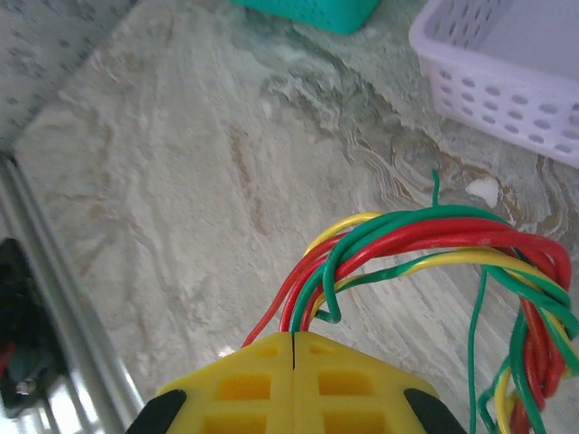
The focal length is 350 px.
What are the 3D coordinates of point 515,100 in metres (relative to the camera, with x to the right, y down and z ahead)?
(0.118, -0.061, 0.184)

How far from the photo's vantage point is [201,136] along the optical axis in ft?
1.168

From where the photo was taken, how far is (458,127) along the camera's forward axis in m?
0.256

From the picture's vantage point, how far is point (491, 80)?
0.586 ft

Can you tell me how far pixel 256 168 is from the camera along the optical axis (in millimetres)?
315

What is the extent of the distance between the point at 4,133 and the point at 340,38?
53.3 cm

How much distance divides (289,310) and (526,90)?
15.9 cm

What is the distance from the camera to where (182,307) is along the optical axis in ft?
0.972

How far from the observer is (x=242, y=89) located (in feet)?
1.170

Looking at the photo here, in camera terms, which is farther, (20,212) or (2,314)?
(20,212)

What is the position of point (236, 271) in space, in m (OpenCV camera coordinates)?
(-0.044, 0.044, 0.288)

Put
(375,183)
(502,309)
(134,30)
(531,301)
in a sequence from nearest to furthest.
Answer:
(531,301), (502,309), (375,183), (134,30)

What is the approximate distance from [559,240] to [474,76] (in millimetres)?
111

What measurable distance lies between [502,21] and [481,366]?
24.8 cm

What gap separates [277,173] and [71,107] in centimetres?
35.1

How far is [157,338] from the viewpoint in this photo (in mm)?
295

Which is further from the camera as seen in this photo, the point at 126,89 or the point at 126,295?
the point at 126,89

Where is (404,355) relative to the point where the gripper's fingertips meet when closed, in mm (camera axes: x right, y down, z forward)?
(70, 51, 127)

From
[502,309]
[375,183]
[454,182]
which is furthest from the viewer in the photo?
[375,183]

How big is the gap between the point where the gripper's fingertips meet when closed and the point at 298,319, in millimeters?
8

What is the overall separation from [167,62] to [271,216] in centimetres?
26.2

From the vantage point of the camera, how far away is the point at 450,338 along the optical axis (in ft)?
0.700

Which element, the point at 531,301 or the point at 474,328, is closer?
the point at 531,301

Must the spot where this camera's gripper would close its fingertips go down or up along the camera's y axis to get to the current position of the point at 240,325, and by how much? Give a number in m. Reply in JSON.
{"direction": "down", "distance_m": 0.048}

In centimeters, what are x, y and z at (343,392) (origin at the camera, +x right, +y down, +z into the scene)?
(1.1, 3.6, 7.3)

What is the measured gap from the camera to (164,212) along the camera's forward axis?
34.1cm

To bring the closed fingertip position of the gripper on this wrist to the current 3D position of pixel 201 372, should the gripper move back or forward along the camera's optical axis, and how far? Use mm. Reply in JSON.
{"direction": "back", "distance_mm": 22}
